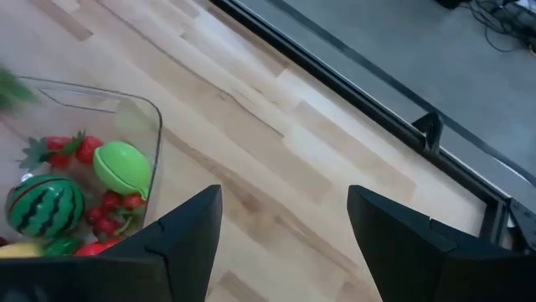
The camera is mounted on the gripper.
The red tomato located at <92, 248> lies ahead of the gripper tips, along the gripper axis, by 4.3 inches.
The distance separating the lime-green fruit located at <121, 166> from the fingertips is 9.8 inches.
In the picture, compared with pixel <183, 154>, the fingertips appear lower.
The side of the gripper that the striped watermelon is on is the left.
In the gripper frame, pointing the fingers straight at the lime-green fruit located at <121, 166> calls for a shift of 6.6 inches left and 2.6 inches down.
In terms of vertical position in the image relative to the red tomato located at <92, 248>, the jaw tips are further up.
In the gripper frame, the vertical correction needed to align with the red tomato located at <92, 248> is 4.8 inches down.
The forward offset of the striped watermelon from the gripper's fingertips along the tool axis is 4.8 inches.
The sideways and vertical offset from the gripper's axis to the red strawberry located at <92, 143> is 8.3 inches left and 1.9 inches down.
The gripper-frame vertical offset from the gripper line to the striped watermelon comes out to 3.0 inches down.
